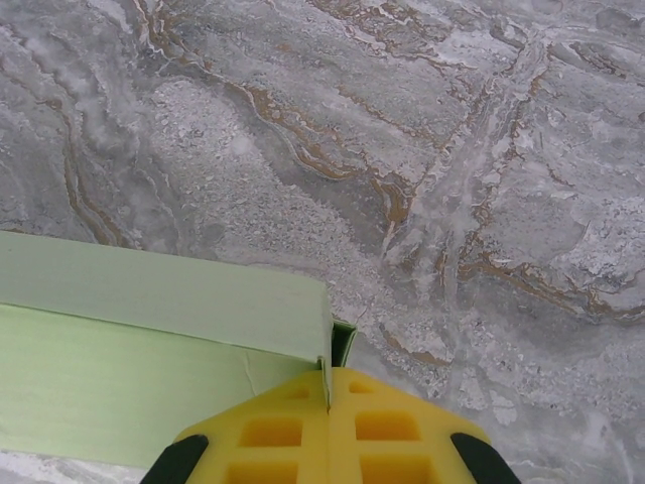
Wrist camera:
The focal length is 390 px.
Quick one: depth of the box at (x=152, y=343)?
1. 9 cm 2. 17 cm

1

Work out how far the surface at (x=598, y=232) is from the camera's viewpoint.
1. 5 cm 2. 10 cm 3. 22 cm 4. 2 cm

3

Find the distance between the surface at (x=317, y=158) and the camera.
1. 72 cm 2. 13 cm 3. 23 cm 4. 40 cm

3

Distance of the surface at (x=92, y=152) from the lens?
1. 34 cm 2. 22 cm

2

